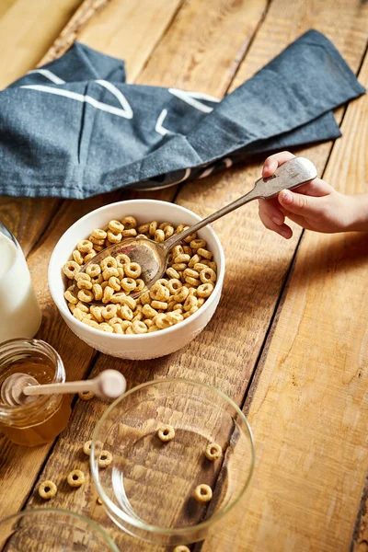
Can you tell how far the glass bowl at [173, 463] is from the camera?
=> 62.1 cm
How much distance lies between the metal spoon at [161, 251] and the bowl of cereal at [122, 279], point to point?
=> 3.8 cm
Distance of the bowl of cereal at [122, 279] from the lens?
=> 67.9 cm
Quick one: depth of the spoon bowl at [136, 255]?
=> 69.2 cm
Quick one: depth of the spoon handle at [259, 190]?
=> 68.6 cm
Is the separation between the white ceramic bowl at [148, 339] and the camera under 50 cm? (Y/N)
=> N
What's the camera's distance to the metal spoon at [161, 251]?
=> 69.1 cm
